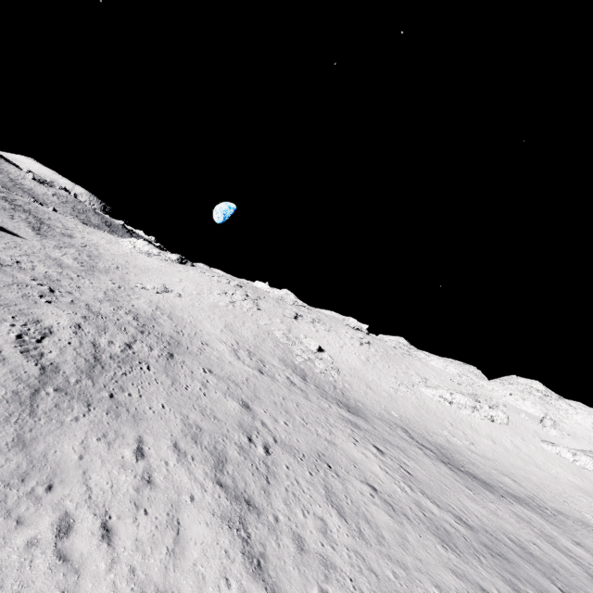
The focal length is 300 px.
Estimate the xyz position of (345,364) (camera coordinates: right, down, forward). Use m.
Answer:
(6.80, 9.52, 41.47)

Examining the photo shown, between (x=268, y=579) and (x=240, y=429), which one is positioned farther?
(x=240, y=429)

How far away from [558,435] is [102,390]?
56.1 metres

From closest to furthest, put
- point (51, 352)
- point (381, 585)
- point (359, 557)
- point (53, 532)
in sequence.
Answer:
point (53, 532) < point (381, 585) < point (359, 557) < point (51, 352)

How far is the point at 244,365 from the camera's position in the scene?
86.2 feet

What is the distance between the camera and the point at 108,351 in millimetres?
17094

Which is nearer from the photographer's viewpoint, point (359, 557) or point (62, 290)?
point (359, 557)

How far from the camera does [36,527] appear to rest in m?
7.39

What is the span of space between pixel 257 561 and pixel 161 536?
3023 mm

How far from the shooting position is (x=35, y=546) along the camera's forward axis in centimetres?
704

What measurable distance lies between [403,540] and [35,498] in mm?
13599

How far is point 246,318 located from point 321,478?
1102 inches

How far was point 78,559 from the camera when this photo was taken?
7.19m

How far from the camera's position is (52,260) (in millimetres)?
31109

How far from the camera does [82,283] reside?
2867 centimetres

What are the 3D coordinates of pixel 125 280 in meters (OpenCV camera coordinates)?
(-21.24, -2.01, 36.84)

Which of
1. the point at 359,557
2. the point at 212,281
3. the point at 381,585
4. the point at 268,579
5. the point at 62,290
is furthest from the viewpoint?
the point at 212,281

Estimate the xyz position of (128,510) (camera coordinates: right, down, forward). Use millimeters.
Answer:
(-5029, 6415, 8867)

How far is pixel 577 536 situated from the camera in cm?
2242

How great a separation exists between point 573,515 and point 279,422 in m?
29.3

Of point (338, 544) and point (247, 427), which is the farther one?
point (247, 427)

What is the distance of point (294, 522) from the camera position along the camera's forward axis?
11.4 metres

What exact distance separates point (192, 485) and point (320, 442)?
9.34 m
